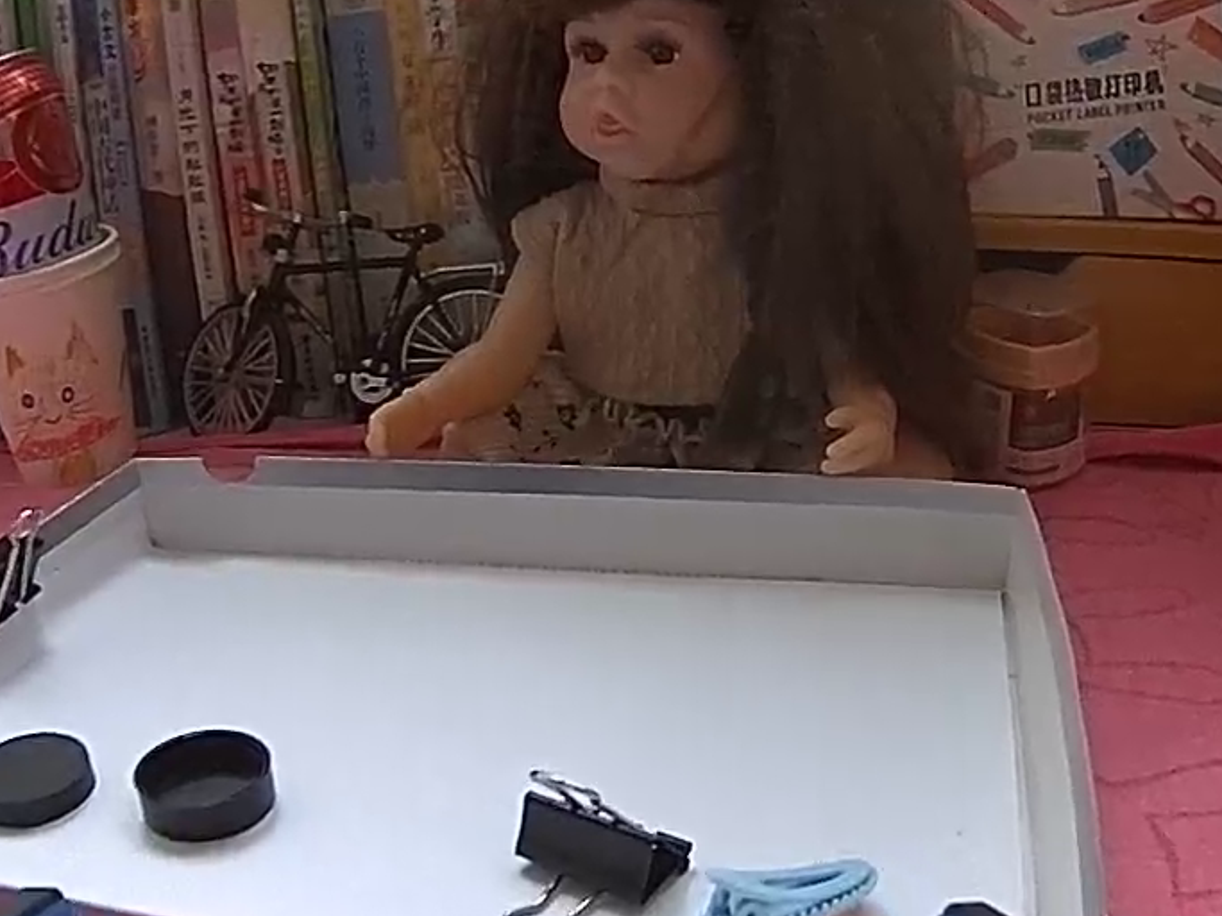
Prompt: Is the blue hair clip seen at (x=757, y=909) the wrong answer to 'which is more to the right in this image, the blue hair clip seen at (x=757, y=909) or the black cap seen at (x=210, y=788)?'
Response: no

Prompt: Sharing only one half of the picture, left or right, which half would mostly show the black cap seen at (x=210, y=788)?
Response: left

